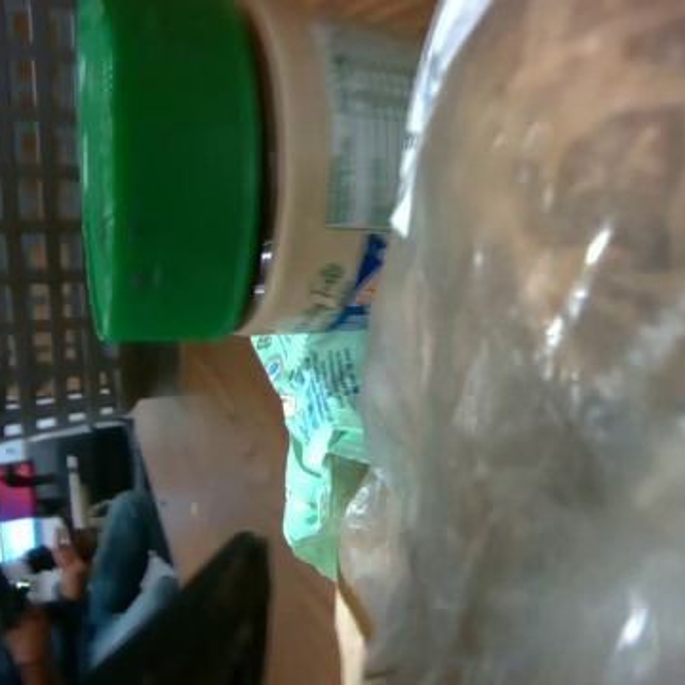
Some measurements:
- Determine whether the teal pack near (313,362) must be displaced right or left in the image frame to align with the gripper.
[1] right [2] left
- 1
- If the teal pack near (313,362) had to go to where the jar near (246,96) is, what would the move be in the camera's left/right, up/down and forward/back directions?
[1] 1 mm left, then 48 mm down, then 64 mm back [2] 1 mm left, then 48 mm up, then 64 mm back
- 2
